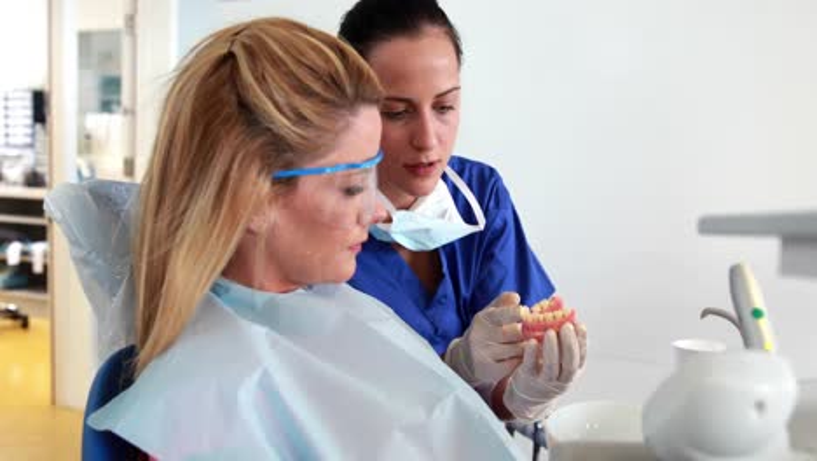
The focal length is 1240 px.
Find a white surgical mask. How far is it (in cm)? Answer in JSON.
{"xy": [430, 219], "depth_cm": 170.2}
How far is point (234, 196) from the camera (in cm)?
138.8
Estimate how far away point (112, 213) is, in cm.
156.4
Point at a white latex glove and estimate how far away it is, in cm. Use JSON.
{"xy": [489, 344], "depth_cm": 156.2}
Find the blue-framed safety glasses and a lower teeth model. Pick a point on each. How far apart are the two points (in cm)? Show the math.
Blue-framed safety glasses: pixel (337, 191), depth ≈ 142.1 cm
Lower teeth model: pixel (545, 318), depth ≈ 151.7 cm
Gap across the image ≈ 29.2 cm
Depth gap = 151.7 − 142.1 = 9.6 cm
Distance = √(gap across the image² + depth gap²) = √(29.2² + 9.6²) = 30.7 cm
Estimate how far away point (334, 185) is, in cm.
142.0
